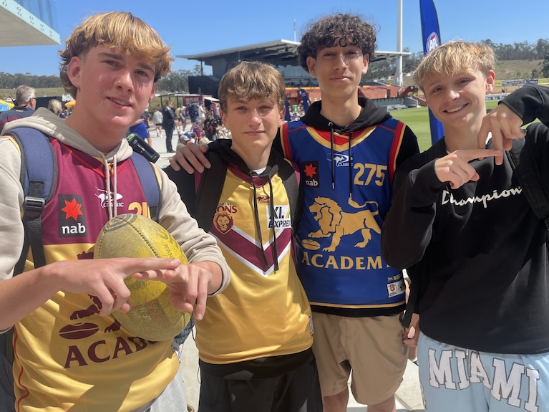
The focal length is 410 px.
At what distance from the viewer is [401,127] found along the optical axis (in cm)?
237

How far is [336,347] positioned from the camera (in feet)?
8.07

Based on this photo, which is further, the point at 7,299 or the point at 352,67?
the point at 352,67

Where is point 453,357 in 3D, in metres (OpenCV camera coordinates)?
(0.81, 0.69, 1.84)

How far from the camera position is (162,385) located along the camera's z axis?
5.03 feet

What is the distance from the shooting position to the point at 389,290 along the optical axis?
91.7 inches

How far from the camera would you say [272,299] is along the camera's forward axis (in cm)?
207

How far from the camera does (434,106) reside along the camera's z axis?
6.39 feet

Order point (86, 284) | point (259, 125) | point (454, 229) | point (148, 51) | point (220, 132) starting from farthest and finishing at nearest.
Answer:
point (220, 132) > point (259, 125) > point (454, 229) > point (148, 51) > point (86, 284)

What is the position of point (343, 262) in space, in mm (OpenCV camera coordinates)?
(391, 319, 2299)

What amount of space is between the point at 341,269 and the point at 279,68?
52.4m

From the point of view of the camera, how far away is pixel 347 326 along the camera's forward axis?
7.84 ft

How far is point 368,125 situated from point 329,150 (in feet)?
0.89

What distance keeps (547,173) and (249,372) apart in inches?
64.9

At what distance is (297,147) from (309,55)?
26.9 inches

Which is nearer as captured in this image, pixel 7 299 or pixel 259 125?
pixel 7 299

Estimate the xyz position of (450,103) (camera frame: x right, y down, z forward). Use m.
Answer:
(0.81, -0.47, 1.88)

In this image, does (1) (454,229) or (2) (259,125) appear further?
(2) (259,125)

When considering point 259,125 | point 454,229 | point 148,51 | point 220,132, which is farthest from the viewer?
point 220,132

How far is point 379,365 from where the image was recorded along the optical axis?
7.91ft

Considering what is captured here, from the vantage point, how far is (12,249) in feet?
3.91

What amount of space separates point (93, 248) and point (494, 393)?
5.69 feet

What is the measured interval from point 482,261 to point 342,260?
2.44ft
